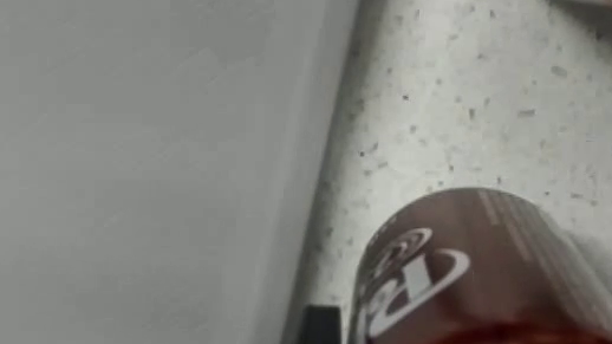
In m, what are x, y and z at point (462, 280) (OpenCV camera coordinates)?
(0.027, 0.019, 0.145)

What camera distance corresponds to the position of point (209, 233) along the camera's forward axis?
0.248 meters

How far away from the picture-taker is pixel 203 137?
0.242 metres

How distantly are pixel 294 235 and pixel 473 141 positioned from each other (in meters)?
0.057

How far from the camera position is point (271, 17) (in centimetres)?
23.3

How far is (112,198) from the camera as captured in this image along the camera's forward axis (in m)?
0.247

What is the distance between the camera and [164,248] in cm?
25.0

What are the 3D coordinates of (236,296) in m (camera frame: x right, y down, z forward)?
(-0.020, 0.037, 0.252)

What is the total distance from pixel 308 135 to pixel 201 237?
0.158ft

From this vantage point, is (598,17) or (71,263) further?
(71,263)

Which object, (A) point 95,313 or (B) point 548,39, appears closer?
(B) point 548,39

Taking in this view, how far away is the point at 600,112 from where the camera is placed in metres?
0.236

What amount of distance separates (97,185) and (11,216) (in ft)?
0.089

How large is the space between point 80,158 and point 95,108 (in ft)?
0.050

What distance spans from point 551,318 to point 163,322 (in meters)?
0.151

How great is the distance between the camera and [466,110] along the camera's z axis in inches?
9.38

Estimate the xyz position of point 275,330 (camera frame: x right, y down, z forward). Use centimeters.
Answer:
(-0.8, 4.4, 23.8)

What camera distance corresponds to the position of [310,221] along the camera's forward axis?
0.759 feet

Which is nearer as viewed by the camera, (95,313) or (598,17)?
(598,17)

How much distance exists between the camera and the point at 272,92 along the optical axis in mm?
238
